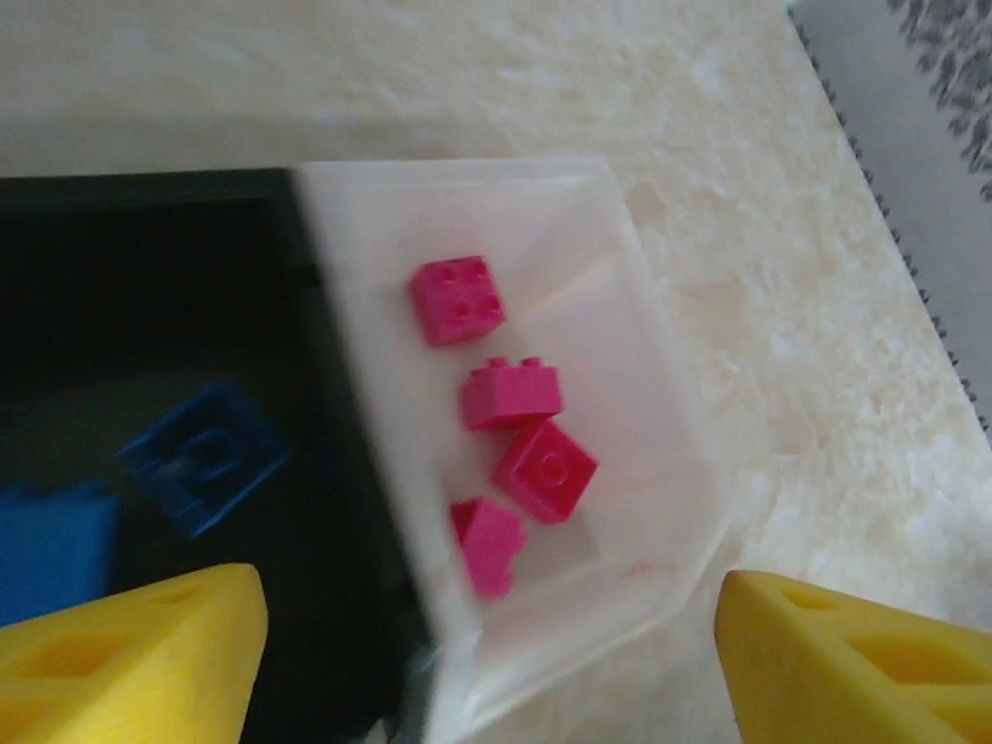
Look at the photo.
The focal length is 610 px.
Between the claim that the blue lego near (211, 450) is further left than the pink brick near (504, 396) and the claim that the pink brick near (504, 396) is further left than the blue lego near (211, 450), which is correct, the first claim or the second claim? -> the first claim
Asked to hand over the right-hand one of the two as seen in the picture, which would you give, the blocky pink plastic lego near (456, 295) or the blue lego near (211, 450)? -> the blocky pink plastic lego
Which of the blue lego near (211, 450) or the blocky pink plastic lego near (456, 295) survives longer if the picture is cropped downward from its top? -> the blue lego
